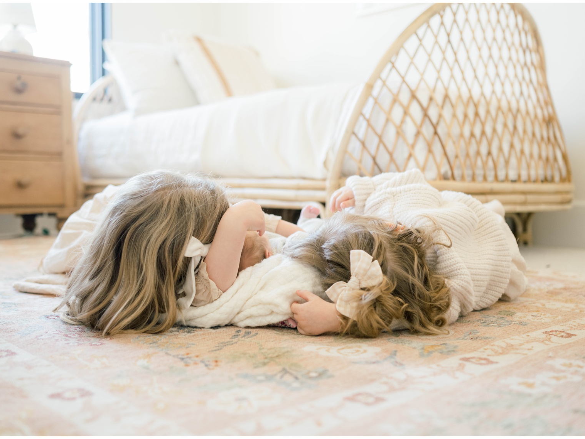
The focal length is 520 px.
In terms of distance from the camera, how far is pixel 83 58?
8.61ft

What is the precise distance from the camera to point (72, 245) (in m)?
1.08

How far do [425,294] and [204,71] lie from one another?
177 centimetres

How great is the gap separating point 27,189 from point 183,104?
0.73 metres

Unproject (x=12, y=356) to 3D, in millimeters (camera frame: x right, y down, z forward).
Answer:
(-329, 161, 612)

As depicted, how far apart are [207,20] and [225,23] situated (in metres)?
0.11

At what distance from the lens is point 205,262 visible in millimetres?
765

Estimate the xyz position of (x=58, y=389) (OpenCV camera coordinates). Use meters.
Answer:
(-0.23, 0.17, 0.51)

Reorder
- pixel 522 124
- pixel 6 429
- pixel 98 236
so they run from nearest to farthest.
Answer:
pixel 6 429
pixel 98 236
pixel 522 124

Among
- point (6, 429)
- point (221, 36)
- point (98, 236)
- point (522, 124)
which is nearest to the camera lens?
point (6, 429)

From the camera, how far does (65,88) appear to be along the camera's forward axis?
6.88 feet

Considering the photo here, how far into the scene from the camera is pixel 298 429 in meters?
0.43

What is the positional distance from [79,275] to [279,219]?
412mm

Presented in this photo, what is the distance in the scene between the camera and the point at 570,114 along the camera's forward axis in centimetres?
191

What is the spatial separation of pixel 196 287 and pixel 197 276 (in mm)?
17

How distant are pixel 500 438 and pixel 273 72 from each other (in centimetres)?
272

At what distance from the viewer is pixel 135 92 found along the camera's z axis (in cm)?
220

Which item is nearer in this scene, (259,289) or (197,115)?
(259,289)

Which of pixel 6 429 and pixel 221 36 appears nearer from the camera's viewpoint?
pixel 6 429

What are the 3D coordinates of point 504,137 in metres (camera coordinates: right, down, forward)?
(0.66, -0.26, 1.60)

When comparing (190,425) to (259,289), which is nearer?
(190,425)

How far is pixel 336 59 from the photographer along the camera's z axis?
2.59 metres

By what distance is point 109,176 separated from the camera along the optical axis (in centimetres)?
222
